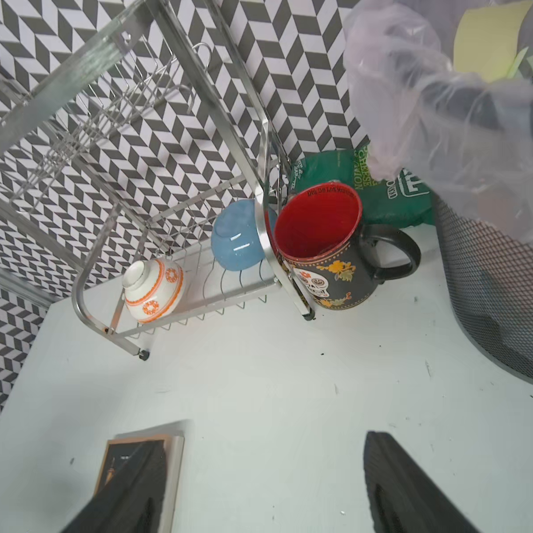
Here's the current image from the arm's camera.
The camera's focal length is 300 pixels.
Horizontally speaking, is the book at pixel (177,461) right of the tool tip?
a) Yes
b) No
b
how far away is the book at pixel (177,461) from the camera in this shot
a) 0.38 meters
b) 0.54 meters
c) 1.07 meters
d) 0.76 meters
a
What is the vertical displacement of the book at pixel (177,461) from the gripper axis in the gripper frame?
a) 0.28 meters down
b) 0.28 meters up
a
